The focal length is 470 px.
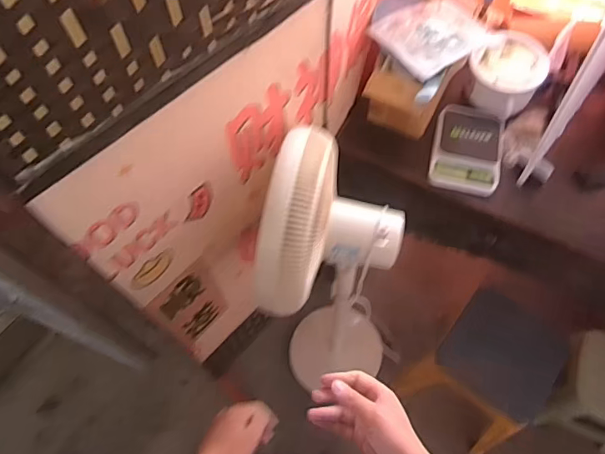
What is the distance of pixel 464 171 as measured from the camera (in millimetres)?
996

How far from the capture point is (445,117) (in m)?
1.037

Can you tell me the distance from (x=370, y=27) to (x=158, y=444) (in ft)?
4.782

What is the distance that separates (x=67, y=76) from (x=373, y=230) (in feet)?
1.666

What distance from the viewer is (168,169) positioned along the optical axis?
67.2 cm

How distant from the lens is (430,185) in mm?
1004

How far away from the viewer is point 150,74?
557 mm

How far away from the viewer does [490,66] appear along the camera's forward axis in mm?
1018

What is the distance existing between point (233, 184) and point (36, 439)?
131.0 centimetres

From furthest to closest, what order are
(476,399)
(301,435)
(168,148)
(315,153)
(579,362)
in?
(301,435)
(579,362)
(476,399)
(315,153)
(168,148)

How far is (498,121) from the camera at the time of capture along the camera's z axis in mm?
1034

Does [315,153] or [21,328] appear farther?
[21,328]

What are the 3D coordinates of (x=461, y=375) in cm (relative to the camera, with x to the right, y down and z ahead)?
(41.4, 38.6, 121.1)

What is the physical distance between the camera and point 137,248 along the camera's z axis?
0.746 m

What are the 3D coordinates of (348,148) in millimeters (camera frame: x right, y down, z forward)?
(110, -187, 1120)

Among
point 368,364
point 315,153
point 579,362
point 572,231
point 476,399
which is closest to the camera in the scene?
point 315,153

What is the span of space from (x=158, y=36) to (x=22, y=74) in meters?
0.145

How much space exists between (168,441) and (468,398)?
1024mm

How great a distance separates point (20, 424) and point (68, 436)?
147 mm

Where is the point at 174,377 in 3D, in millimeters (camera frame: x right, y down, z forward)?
(-436, 518, 1672)

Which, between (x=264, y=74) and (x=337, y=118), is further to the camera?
(x=337, y=118)

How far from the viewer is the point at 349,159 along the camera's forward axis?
1.128 m

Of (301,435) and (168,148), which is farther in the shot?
(301,435)
